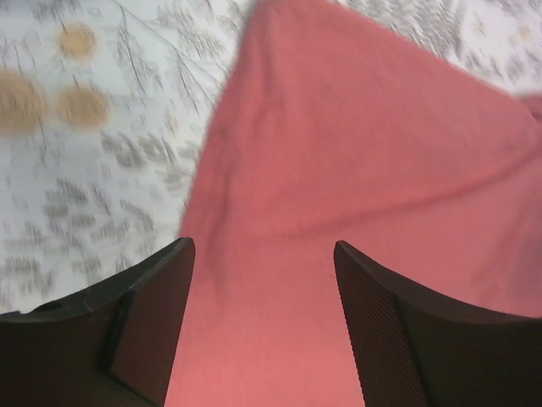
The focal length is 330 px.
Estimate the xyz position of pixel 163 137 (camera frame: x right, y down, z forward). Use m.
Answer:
(-0.070, -0.048, 0.231)

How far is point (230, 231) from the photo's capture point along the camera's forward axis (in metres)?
0.262

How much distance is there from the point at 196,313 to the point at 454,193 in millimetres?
280

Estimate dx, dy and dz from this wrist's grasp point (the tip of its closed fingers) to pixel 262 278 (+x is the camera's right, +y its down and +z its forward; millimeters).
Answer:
(0, 43, 132)

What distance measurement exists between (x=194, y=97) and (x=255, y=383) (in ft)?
0.824

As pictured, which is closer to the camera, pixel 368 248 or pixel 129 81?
pixel 129 81

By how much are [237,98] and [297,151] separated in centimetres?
6.3

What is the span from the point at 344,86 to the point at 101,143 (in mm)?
190

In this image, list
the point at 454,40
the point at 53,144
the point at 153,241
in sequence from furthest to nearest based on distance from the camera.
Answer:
the point at 454,40, the point at 153,241, the point at 53,144

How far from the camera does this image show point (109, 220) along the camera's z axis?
229mm

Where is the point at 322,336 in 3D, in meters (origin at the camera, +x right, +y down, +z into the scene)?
(0.056, 0.124, 0.317)

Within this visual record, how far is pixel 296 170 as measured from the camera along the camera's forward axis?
0.892 ft

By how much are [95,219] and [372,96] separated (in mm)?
239

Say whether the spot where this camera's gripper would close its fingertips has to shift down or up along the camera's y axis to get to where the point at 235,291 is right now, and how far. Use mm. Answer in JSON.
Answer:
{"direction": "down", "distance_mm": 52}

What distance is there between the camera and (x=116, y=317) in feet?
0.243

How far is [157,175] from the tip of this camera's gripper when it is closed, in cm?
12.0

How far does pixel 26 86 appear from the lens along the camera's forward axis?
197 mm

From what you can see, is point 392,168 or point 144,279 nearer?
point 144,279

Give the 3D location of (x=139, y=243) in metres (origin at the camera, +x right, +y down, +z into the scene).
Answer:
(-0.090, 0.027, 0.240)

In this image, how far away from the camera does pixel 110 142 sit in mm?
219

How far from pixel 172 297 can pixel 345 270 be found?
2.50 inches

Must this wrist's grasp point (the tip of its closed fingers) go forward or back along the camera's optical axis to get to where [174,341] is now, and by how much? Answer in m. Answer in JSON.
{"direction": "back", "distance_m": 0.028}

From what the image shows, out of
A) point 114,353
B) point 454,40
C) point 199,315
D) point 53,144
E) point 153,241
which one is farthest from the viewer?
point 454,40

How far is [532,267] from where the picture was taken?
0.416 m

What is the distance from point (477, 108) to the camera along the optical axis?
0.328 m

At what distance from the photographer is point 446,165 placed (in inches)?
12.94

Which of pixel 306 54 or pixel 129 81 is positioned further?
pixel 306 54
